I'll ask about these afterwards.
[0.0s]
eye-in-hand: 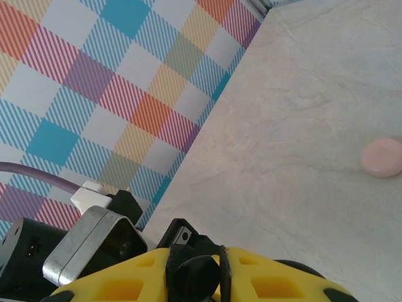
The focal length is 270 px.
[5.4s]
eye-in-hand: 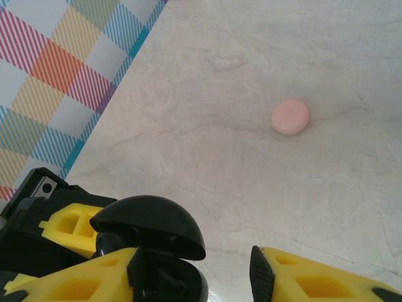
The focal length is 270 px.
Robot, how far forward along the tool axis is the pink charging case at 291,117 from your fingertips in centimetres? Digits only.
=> 27.6
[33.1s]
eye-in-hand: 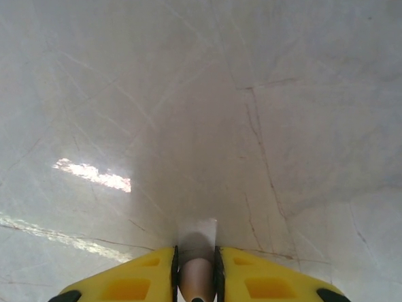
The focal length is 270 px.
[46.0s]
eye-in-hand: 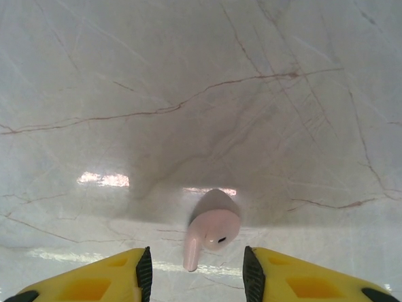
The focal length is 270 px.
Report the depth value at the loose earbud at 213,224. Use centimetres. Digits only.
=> 10.1
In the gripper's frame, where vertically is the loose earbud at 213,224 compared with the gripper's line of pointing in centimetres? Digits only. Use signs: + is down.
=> -0.6
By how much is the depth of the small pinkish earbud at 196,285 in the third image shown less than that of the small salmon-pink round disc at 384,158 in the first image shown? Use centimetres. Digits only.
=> 23.5
